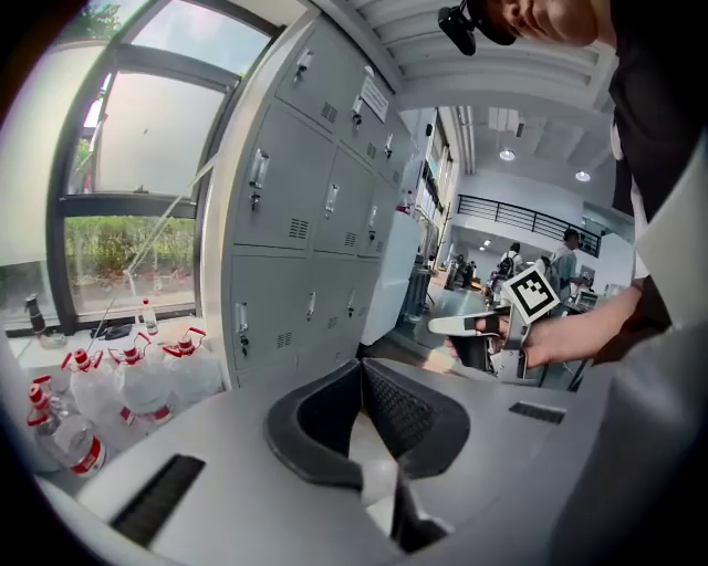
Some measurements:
Assess if the point at x=320, y=270 is at a larger distance from the camera than the lockers at x=299, y=210. Yes or no?
Yes.
Compute the depth of the point at x=318, y=305 in camera coordinates. I need it in millimeters.
736 mm.
Where along the depth axis is the point at x=261, y=142, counting from the camera? I need it in millimeters.
336 mm.
What is the direct line distance between the lockers at x=299, y=210 and the point at x=318, y=305? I need it in millimeters.
412 mm.
Where along the depth axis is the point at x=323, y=266, counting from the camera? I need it in millimeters.
687 mm.
